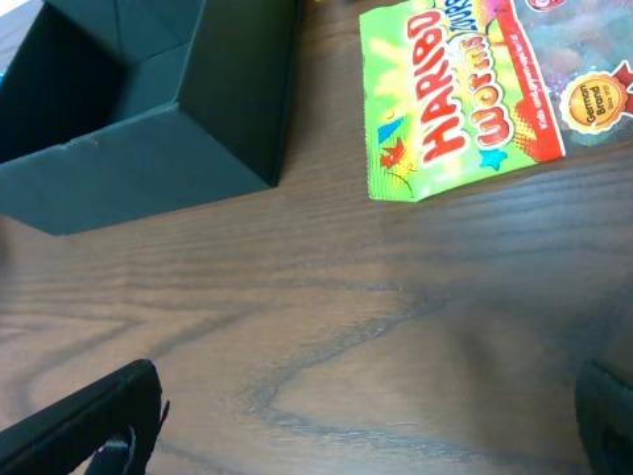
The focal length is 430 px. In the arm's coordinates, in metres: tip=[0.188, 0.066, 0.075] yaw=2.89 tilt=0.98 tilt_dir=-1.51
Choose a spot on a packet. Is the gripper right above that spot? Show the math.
Packet: pixel (513, 83)
Where the gripper would land: (454, 421)
Offset right in the image ≈ 0.047 m
Offset up in the image ≈ 0.143 m
Image right, in the arm's axes = (cos(yaw), sin(yaw)) = (cos(2.89), sin(2.89)) = (-0.969, 0.249)
Image up, in the arm's axes = (-sin(yaw), cos(yaw)) = (-0.249, -0.969)
Move = offset right × image right + offset up × image up = 0.047 × (-0.969, 0.249) + 0.143 × (-0.249, -0.969) = (-0.081, -0.127) m
Goal = tip + move = (0.188, 0.066) + (-0.081, -0.127) = (0.107, -0.061) m
Length of the move = √((-0.081)² + (-0.127)²) = 0.151 m
Lined up (within 0.02 m)? 0.151 ≥ 0.02, so no
